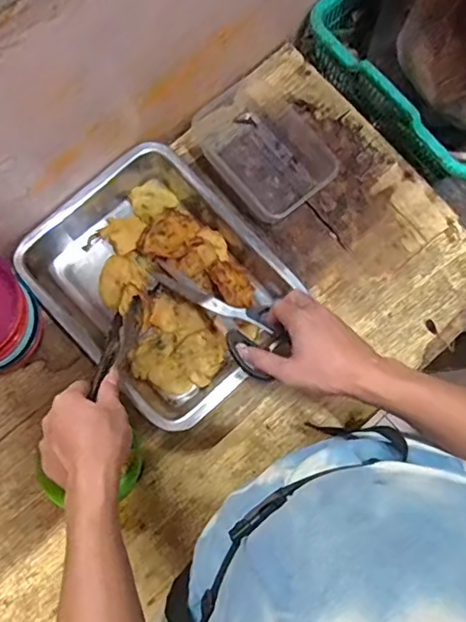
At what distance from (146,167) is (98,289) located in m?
0.165

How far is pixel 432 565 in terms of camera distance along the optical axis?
26.5 cm

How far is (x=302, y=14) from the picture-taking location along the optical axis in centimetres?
76.9

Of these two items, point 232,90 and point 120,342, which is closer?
point 120,342

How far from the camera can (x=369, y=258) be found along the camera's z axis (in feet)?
2.414

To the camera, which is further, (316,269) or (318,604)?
(316,269)

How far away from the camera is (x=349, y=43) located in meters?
0.824

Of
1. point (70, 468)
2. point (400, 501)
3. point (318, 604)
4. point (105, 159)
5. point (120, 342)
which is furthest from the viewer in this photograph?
point (105, 159)

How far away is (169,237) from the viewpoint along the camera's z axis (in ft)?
2.189

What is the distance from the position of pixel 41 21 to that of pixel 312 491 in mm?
411

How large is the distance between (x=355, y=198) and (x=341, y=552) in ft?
1.753

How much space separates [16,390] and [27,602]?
24.6 centimetres

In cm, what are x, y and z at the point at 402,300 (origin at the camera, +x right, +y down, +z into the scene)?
(21.7, -1.2, 72.2)

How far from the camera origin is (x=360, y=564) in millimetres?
290

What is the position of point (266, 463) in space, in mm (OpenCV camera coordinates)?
(41, 184, 656)

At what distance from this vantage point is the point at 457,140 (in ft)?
2.652

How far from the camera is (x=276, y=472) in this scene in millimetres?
478

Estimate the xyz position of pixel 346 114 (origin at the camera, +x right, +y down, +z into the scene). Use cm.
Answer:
(15.0, -26.0, 76.9)

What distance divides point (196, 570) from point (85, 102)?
0.464 meters

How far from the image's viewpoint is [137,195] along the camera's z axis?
71.6 cm

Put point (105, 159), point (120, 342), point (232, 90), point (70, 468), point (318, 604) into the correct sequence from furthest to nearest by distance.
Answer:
point (232, 90)
point (105, 159)
point (120, 342)
point (70, 468)
point (318, 604)

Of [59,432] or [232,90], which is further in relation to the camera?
[232,90]

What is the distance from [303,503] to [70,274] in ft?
1.433
